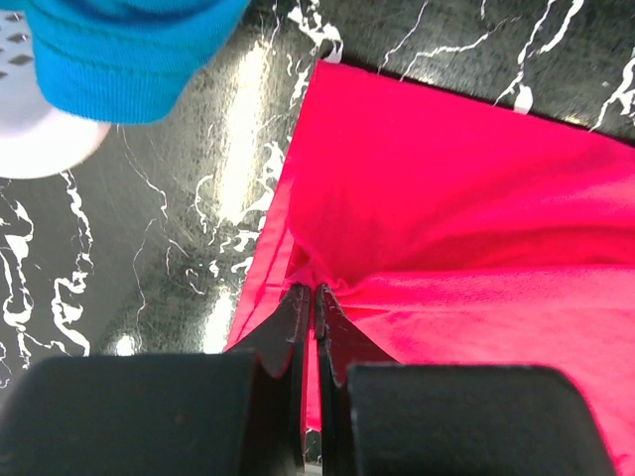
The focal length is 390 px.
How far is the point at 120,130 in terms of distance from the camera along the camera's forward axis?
21.2 cm

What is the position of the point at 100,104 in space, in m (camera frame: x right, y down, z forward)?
(-0.053, -0.033, 0.093)

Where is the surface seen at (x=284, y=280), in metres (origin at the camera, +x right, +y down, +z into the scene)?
(-0.023, 0.025, 0.253)

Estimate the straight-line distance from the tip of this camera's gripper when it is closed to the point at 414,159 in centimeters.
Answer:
10.8

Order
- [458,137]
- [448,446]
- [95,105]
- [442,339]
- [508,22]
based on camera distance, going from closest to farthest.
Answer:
[448,446]
[95,105]
[508,22]
[458,137]
[442,339]

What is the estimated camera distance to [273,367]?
7.0cm

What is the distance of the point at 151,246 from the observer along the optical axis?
0.830ft

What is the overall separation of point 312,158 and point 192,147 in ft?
0.218

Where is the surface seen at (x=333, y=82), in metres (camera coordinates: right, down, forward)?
(0.007, -0.078, 0.190)

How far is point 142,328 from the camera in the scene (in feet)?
0.970

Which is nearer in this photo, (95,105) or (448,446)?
(448,446)

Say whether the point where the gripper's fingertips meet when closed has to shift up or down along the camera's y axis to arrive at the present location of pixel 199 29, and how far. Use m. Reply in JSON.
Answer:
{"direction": "up", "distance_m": 0.070}

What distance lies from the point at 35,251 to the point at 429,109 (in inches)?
10.57

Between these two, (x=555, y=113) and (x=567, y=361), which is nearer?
(x=555, y=113)

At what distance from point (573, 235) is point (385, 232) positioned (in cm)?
11.2

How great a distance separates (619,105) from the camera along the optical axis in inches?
7.50

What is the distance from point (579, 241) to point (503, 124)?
3.57 inches

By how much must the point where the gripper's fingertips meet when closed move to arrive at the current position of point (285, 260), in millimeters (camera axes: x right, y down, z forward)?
(-20, -7, 101)

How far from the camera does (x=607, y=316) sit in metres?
0.259

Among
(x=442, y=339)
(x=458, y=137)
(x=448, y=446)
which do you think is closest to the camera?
(x=448, y=446)

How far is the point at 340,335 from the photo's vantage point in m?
0.092

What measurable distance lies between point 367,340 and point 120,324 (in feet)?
0.870

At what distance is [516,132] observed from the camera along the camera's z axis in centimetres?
20.2

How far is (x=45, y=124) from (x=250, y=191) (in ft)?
0.419

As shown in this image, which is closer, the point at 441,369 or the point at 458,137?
the point at 441,369

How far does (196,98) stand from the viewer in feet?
0.657

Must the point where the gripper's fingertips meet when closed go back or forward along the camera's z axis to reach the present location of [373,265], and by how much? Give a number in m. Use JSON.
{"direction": "forward", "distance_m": 0.093}
